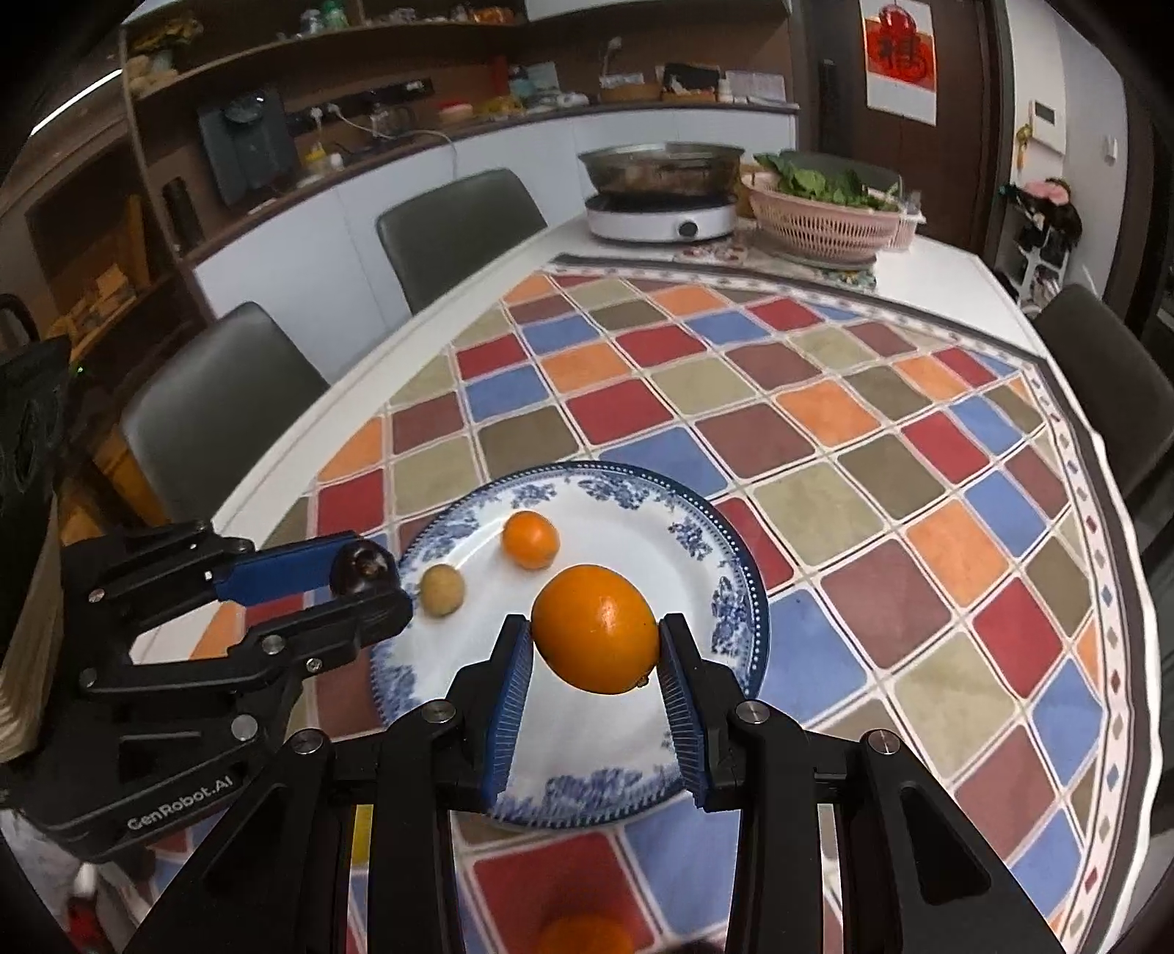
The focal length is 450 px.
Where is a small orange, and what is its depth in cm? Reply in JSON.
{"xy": [593, 627], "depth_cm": 10.8}
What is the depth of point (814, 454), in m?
0.296
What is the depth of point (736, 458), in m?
0.302
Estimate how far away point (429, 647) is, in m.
0.235
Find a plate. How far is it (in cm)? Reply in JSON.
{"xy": [593, 759], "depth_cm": 18.7}
